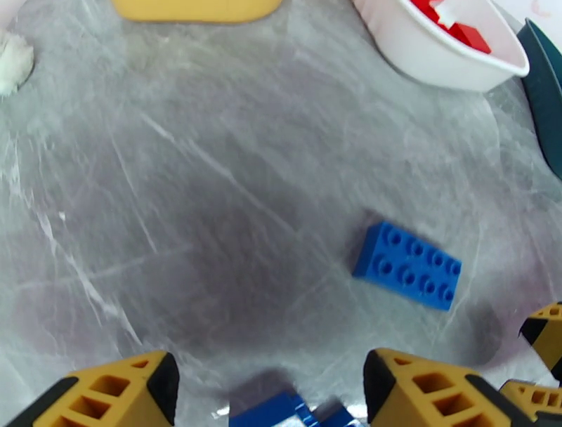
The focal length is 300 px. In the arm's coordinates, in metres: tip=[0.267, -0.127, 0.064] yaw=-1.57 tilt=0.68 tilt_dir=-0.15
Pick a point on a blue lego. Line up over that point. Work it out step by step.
Blue lego: at (397, 260)
Where the gripper would land: (262, 332)
Gap right in the image ≈ 0.070 m
Gap up in the image ≈ 0.037 m
Image right, in the arm's axes = (cos(yaw), sin(yaw)) = (cos(-1.57), sin(-1.57)) = (0.001, -1.000)
Image up, in the arm's axes = (-sin(yaw), cos(yaw)) = (1.000, 0.001)
Move = gap right × image right + gap up × image up = 0.070 × (0.001, -1.000) + 0.037 × (1.000, 0.001) = (0.037, -0.070) m
New position = tip + move = (0.267, -0.127) + (0.037, -0.070) = (0.304, -0.197) m
Distance to move = √(0.037² + (-0.070)²) = 0.079 m
Lined up before the move (within 0.02 m)? 0.079 ≥ 0.02, so no
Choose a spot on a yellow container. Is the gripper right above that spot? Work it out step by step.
Yellow container: at (199, 10)
Where the gripper would land: (262, 332)
Gap right in the image ≈ -0.049 m
Gap up in the image ≈ 0.201 m
Image right, in the arm's axes = (cos(yaw), sin(yaw)) = (cos(-1.57), sin(-1.57)) = (0.001, -1.000)
Image up, in the arm's axes = (-sin(yaw), cos(yaw)) = (1.000, 0.001)
Move = gap right × image right + gap up × image up = -0.049 × (0.001, -1.000) + 0.201 × (1.000, 0.001) = (0.201, 0.049) m
New position = tip + move = (0.267, -0.127) + (0.201, 0.049) = (0.468, -0.078) m
Distance to move = √(0.201² + 0.049²) = 0.207 m
Lined up (within 0.02 m)? 0.207 ≥ 0.02, so no
